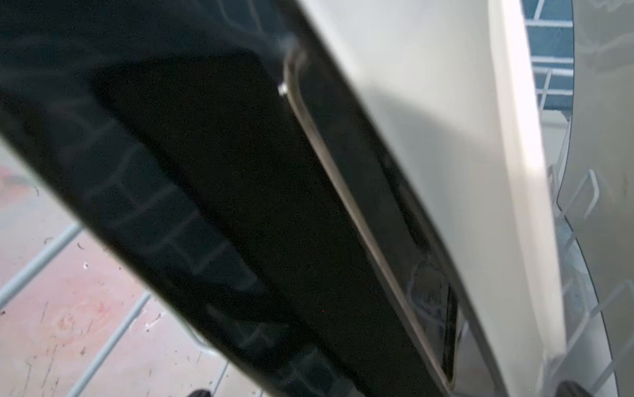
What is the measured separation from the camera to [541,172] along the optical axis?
8.0 centimetres

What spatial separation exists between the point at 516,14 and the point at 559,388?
3.62 inches

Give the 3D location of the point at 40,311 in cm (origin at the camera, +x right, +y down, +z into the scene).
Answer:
(-19.5, 7.6, 28.8)

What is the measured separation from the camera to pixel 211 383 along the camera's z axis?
229 millimetres

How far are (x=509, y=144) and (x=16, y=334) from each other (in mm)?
333

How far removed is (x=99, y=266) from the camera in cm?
31.1

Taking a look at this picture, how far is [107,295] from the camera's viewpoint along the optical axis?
29.1 cm

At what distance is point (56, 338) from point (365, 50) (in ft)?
1.010

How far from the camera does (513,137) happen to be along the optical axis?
0.081 meters

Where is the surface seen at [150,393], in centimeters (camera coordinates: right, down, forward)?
(-9.9, 11.2, 23.1)

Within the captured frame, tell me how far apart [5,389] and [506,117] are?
318mm

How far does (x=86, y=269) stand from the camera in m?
0.311

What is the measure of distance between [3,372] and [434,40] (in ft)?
1.053

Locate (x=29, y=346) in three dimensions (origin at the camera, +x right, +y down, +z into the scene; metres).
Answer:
(-0.188, 0.093, 0.268)

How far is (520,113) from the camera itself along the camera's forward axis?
8.1cm

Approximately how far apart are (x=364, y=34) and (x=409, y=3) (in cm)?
1.5

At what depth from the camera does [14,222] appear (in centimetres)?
35.9

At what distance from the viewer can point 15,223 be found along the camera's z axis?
1.177 feet
